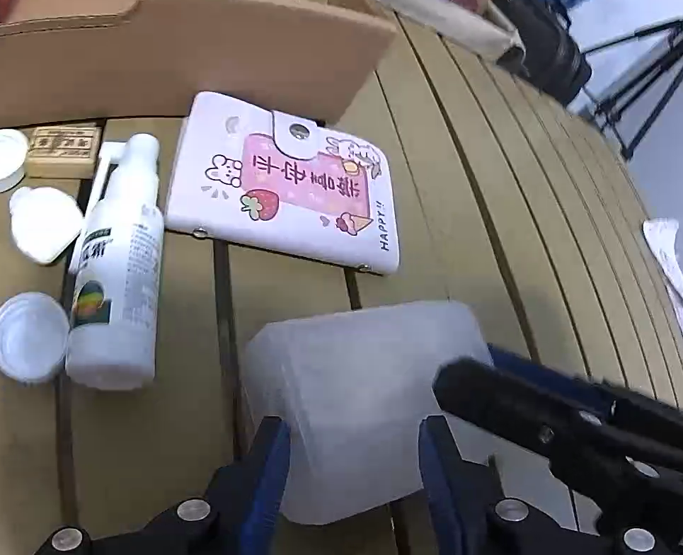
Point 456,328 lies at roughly 155 mm from the camera.
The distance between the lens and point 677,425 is 120 mm.
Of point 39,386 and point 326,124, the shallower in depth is point 39,386.
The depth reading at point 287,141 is 186 mm.
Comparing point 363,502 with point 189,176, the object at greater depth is point 189,176.
